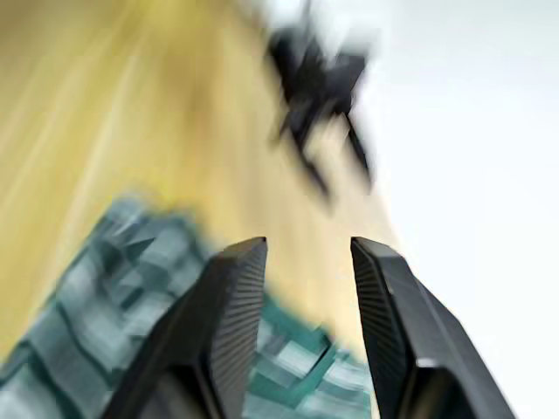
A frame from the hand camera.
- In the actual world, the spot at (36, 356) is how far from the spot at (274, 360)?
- Around 7.5 inches.
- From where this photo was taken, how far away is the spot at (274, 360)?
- It's about 10.8 inches away.
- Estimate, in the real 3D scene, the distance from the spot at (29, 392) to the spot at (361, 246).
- The distance is about 8.3 inches.
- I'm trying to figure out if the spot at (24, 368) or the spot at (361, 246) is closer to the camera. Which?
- It looks like the spot at (361, 246) is nearer.
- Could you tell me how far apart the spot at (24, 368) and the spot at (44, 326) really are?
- 1.0 inches or so.
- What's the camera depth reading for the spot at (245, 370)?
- Around 2.9 inches.
